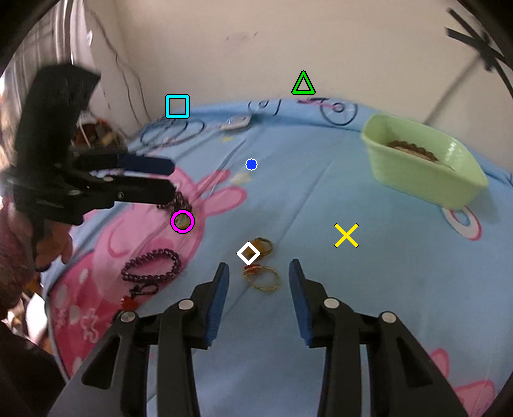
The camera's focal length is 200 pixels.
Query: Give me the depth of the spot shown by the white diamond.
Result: 6.8 in
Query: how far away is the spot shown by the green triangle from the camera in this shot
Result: 13.4 in
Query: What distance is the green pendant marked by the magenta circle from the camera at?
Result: 8.5 in
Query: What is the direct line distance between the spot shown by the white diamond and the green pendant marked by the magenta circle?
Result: 3.7 in
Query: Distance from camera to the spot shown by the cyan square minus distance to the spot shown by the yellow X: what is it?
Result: 16.0 in
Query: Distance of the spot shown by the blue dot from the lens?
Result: 11.0 in
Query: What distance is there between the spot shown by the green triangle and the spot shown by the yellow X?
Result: 13.8 in
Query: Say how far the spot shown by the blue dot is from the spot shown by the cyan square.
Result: 20.4 in
